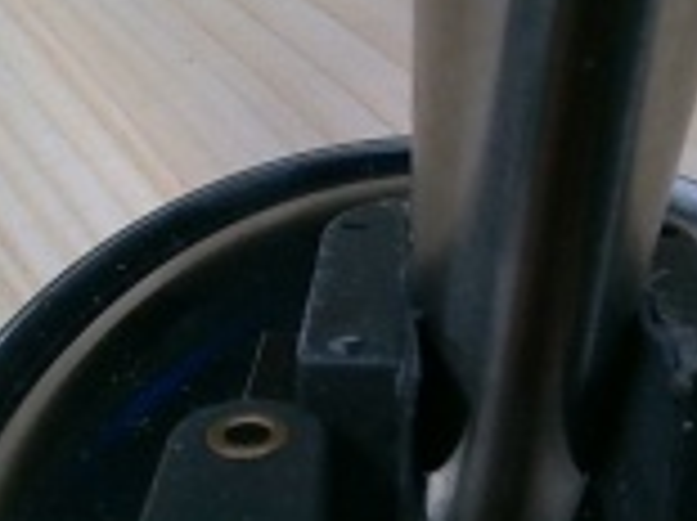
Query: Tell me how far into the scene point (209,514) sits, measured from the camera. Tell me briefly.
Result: By my estimate, point (209,514) is 6.2 cm from the camera.
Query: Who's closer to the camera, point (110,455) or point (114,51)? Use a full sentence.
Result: Looking at point (110,455) and point (114,51), what sits nearer the lens is point (110,455).
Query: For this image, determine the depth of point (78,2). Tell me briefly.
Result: The camera is separated from point (78,2) by 20.0 cm.
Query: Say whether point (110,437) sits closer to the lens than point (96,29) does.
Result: Yep
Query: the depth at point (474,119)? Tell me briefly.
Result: Point (474,119) has a depth from the camera of 6.2 cm.
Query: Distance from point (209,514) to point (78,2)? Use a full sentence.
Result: The real-world distance between point (78,2) and point (209,514) is approximately 16.1 cm.
